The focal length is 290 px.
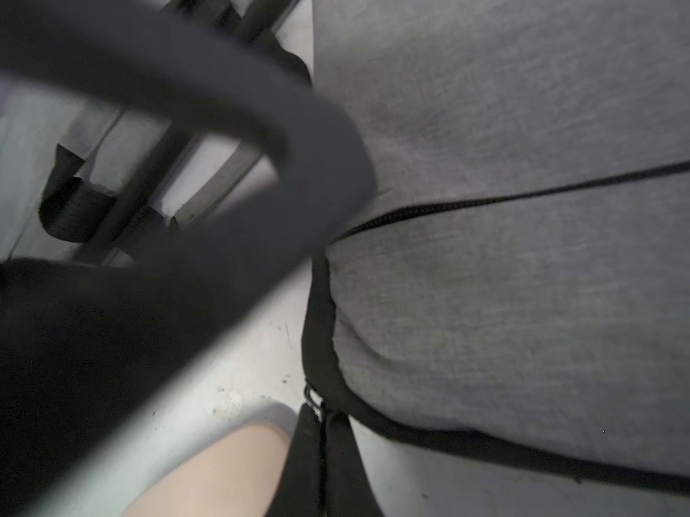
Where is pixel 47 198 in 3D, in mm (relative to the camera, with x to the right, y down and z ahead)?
(-217, -40, 192)

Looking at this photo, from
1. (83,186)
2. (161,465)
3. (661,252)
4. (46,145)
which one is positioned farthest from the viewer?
(46,145)

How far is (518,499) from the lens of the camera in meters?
0.102

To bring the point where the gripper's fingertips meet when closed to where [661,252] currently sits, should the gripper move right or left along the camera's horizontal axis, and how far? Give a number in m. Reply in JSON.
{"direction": "right", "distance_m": 0.081}

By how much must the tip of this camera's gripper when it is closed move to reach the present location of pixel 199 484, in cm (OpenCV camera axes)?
(-5.3, 3.9, 2.2)

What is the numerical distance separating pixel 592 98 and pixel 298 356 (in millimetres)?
135

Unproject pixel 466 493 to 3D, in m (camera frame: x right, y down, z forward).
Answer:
(0.042, 0.077, 0.107)

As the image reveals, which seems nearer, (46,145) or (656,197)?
(656,197)

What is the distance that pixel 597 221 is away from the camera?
0.078 meters

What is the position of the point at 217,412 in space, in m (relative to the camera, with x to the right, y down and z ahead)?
(-0.067, 0.074, 0.146)

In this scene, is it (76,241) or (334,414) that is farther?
(76,241)

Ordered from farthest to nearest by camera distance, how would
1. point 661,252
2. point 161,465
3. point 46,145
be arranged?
1. point 46,145
2. point 161,465
3. point 661,252

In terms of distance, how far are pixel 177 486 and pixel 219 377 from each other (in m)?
0.045

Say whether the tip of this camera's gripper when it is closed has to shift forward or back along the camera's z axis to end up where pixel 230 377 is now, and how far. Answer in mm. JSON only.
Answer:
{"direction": "forward", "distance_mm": 53}

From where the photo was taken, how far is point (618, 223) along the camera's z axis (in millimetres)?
77

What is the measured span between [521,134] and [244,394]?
151mm

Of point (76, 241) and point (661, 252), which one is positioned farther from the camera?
point (76, 241)

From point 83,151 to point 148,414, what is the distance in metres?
0.185

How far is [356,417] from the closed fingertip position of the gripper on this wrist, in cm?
1.1

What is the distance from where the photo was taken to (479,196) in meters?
0.086

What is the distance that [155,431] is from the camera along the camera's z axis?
15.5cm

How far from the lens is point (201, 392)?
5.98 inches

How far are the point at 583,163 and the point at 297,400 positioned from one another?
131 mm

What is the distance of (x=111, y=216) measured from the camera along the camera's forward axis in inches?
7.78

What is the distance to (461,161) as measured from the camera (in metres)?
0.090

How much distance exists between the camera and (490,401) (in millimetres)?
84

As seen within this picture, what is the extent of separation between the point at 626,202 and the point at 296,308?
4.81 inches
